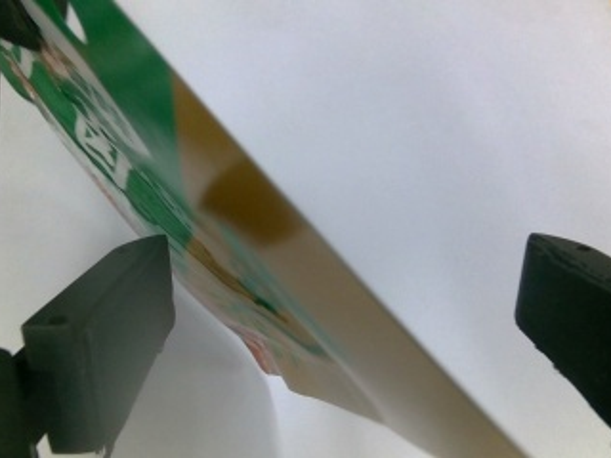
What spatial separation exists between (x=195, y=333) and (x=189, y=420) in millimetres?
51

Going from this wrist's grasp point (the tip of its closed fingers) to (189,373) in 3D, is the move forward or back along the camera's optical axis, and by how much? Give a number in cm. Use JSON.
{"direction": "forward", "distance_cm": 14.4}

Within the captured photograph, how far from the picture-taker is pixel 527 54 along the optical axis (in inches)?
12.60

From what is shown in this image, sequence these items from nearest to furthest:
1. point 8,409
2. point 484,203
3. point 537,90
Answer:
1. point 8,409
2. point 484,203
3. point 537,90

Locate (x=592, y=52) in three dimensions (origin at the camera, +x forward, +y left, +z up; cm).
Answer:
(31.8, -22.3, 13.7)

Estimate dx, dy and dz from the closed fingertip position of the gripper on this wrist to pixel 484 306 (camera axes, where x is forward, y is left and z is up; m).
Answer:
(0.150, -0.104, -0.043)

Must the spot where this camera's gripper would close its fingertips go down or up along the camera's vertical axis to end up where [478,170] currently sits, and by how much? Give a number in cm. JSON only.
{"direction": "up", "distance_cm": 4.7}

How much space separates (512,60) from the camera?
1.047ft

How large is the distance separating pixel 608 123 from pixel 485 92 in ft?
0.291

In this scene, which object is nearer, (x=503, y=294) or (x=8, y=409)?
(x=8, y=409)

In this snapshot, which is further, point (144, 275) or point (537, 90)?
point (537, 90)

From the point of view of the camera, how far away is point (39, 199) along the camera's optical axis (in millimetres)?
298

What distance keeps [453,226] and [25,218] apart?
0.299 metres

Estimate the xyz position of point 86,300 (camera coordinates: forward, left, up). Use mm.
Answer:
(63, 34, -11)

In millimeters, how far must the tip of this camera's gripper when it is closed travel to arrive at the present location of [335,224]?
171

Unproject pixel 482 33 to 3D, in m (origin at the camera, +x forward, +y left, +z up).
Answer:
(0.329, -0.141, 0.156)

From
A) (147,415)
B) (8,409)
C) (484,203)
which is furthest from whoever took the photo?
(484,203)

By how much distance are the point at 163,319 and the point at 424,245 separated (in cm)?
21.8

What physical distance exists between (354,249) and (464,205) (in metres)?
0.083

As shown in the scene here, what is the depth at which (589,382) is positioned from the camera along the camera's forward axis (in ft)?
0.246

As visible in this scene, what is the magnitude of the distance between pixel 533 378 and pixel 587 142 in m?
0.172

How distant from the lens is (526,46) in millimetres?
323

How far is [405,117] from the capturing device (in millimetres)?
307

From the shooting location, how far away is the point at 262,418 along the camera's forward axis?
247 millimetres

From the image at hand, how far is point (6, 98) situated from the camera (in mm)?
326

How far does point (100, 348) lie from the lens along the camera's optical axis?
6.1 centimetres
